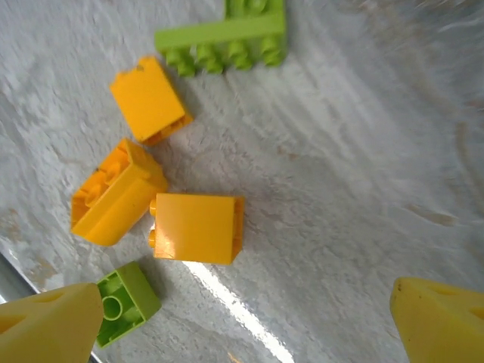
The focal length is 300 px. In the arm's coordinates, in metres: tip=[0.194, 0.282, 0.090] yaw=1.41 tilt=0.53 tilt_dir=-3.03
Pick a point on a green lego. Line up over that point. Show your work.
Green lego: pixel (130, 302)
Where the gripper would land: (265, 253)
Gap right in the image: about -0.075 m
Gap up in the image: about -0.025 m
Image right, in the arm's axes = (cos(yaw), sin(yaw)) = (cos(1.41), sin(1.41)) = (0.160, 0.987)
Image up, in the arm's axes = (-sin(yaw), cos(yaw)) = (-0.987, 0.160)
Move = gap right * image right + gap up * image up = -0.075 * (0.160, 0.987) + (-0.025) * (-0.987, 0.160) = (0.013, -0.078) m
New position = tip + move = (0.194, 0.282) + (0.013, -0.078) = (0.207, 0.204) m
Distance to move = sqrt(0.013^2 + (-0.078)^2) = 0.079 m
Lined up already (within 0.02 m)? 0.079 >= 0.02, so no
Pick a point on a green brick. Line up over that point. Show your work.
Green brick: pixel (240, 41)
Where the gripper would land: (265, 253)
Gap right in the image: about -0.006 m
Gap up in the image: about 0.103 m
Image right, in the arm's axes = (cos(yaw), sin(yaw)) = (cos(1.41), sin(1.41)) = (0.160, 0.987)
Image up, in the arm's axes = (-sin(yaw), cos(yaw)) = (-0.987, 0.160)
Move = gap right * image right + gap up * image up = -0.006 * (0.160, 0.987) + 0.103 * (-0.987, 0.160) = (-0.103, 0.011) m
New position = tip + move = (0.194, 0.282) + (-0.103, 0.011) = (0.091, 0.293) m
Distance to move = sqrt((-0.103)^2 + 0.011^2) = 0.104 m
Lined up already (within 0.02 m)? 0.104 >= 0.02, so no
